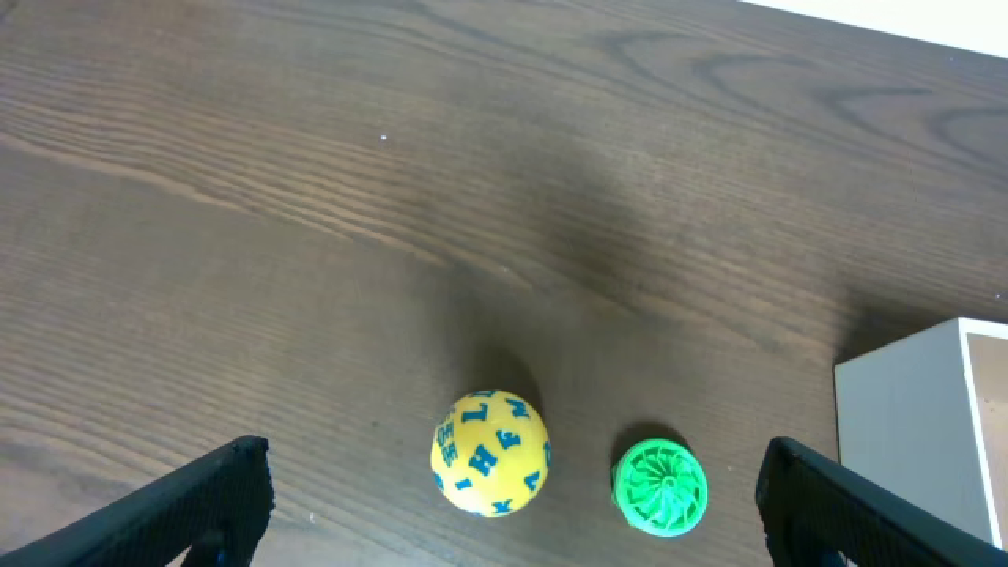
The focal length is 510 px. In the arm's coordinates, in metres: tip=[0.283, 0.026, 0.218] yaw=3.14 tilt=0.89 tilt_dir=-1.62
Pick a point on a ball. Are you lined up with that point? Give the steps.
Ball: pixel (492, 441)
Spot straight below the gripper: (485, 499)
Error right in the picture ≈ 0.002 m
Error up in the picture ≈ 0.027 m
Picture right, in the arm's axes = (cos(yaw), sin(yaw)) = (cos(3.14), sin(3.14)) = (-1.000, 0.002)
Picture up, in the arm's axes = (-sin(yaw), cos(yaw)) = (-0.002, -1.000)
Move = error right · picture right + error up · picture up = 0.002 · (-1.000, 0.002) + 0.027 · (-0.002, -1.000) = (-0.002, -0.027) m
Goal = tip + move = (0.283, 0.026) + (-0.002, -0.027) = (0.281, -0.001) m
Length of the move = √((-0.002)² + (-0.027)²) = 0.027 m
Lined up (within 0.02 m)? 0.027 ≥ 0.02, so no
